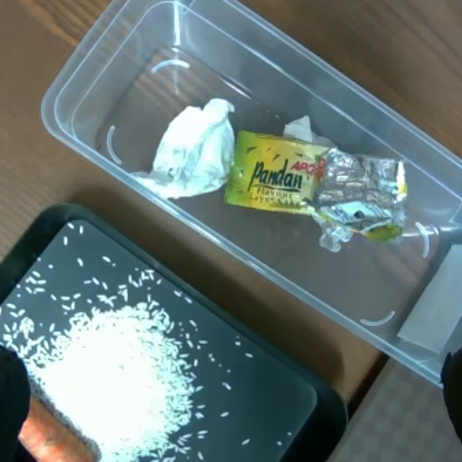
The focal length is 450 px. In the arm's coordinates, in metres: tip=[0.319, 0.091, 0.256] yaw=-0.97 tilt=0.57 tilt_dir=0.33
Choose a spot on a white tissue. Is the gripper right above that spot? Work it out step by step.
White tissue: pixel (194, 151)
Spot straight below the gripper: (175, 286)
Offset right in the picture: about 0.010 m
Offset up in the picture: about 0.100 m
Picture right, in the arm's axes = (cos(yaw), sin(yaw)) = (cos(-0.97), sin(-0.97)) = (0.565, -0.825)
Picture up, in the arm's axes = (-sin(yaw), cos(yaw)) = (0.825, 0.565)
Move = offset right * picture right + offset up * picture up = 0.010 * (0.565, -0.825) + 0.100 * (0.825, 0.565) = (0.088, 0.048) m
Target = tip + move = (0.319, 0.091) + (0.088, 0.048) = (0.407, 0.139) m
Distance to move = sqrt(0.088^2 + 0.048^2) = 0.100 m
Lined up (within 0.02 m)? 0.100 >= 0.02, so no
